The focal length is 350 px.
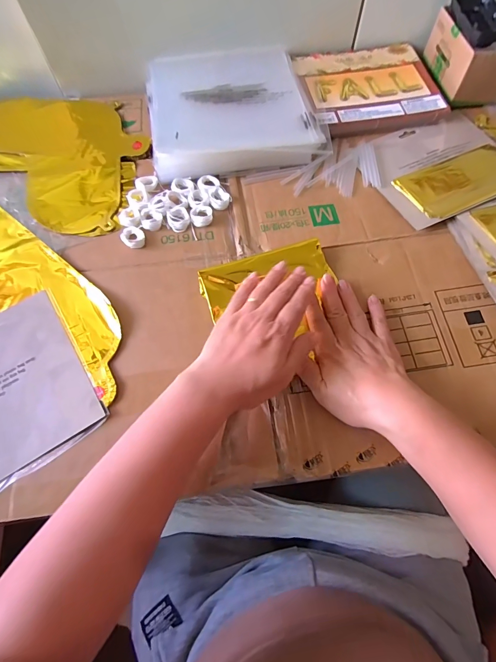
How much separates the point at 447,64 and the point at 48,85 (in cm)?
61.2

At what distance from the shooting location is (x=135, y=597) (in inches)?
16.46

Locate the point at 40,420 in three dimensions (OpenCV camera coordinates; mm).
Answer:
(-205, 89, 345)

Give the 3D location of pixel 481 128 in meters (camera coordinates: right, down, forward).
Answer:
(0.334, -0.289, 0.500)

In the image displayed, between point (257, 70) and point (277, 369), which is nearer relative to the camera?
point (277, 369)

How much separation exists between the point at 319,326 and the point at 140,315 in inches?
7.54

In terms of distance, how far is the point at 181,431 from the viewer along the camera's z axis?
0.875 feet

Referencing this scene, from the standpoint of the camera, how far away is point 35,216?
43.9 cm

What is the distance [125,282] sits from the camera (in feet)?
1.31

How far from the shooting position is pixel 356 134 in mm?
492

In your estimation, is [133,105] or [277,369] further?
[133,105]

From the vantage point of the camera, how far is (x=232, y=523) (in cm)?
44.7

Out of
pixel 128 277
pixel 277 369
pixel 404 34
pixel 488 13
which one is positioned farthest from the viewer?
pixel 404 34

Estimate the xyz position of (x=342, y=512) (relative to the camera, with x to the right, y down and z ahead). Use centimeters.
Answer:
(12.6, 24.1, 46.6)

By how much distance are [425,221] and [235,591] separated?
476 millimetres

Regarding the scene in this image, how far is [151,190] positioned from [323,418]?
1.162 ft

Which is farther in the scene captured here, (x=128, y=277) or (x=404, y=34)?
(x=404, y=34)

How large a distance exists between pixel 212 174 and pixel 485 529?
18.25 inches

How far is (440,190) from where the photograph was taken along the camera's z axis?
0.43 m

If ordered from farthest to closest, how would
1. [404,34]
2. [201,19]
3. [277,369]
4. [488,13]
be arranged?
[201,19] → [404,34] → [488,13] → [277,369]

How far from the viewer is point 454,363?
0.36m

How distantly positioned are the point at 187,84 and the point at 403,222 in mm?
371

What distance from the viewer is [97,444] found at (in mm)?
325
